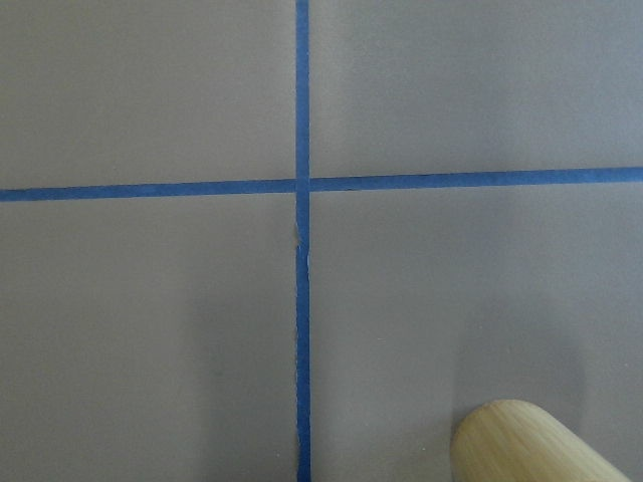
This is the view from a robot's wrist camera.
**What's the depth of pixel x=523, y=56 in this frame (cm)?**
That's 34cm.

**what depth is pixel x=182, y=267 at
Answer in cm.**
About 35cm.

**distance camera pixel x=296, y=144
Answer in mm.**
The camera is 348mm from pixel x=296, y=144.

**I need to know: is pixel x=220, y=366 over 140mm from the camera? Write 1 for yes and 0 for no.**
1

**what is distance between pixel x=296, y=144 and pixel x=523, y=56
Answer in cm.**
I get 18cm.

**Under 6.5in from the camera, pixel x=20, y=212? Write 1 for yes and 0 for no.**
0

